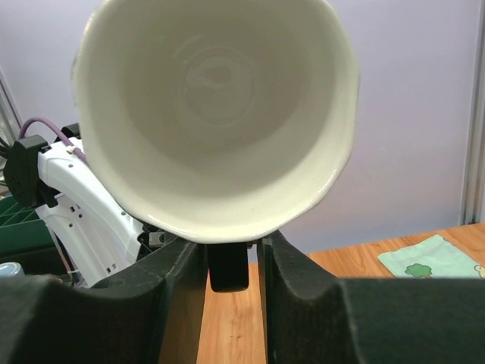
[request] The white mug @ column 217, row 80 is how far from the camera? Answer in a sentence.
[reply] I'd estimate 0.132 meters.
